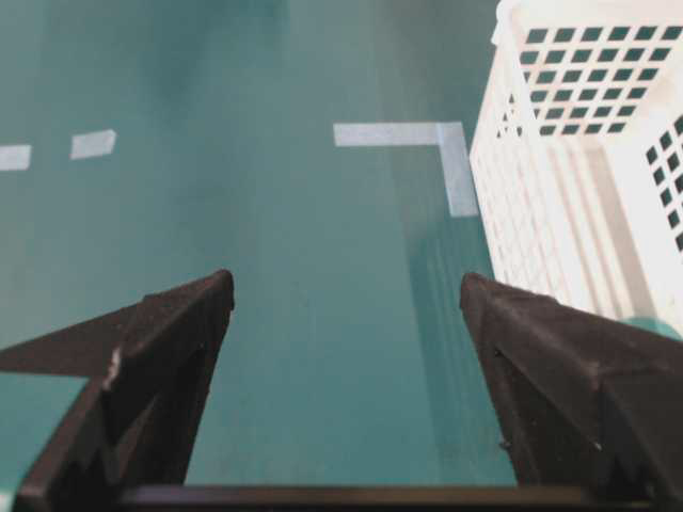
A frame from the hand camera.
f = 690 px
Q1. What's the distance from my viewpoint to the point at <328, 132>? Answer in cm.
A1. Along the camera's viewing axis, the point at <328, 132> is 45.6 centimeters out.

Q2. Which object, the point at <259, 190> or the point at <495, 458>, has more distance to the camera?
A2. Of the two, the point at <259, 190> and the point at <495, 458>, the farther is the point at <259, 190>.

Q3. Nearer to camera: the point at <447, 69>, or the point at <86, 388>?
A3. Between the point at <447, 69> and the point at <86, 388>, the one that comes first in depth is the point at <86, 388>.

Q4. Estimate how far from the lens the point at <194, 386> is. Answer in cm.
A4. From the lens, the point at <194, 386> is about 12.9 centimeters away.

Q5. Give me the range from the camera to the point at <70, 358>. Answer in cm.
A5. The point at <70, 358> has a depth from the camera of 9.4 centimeters.

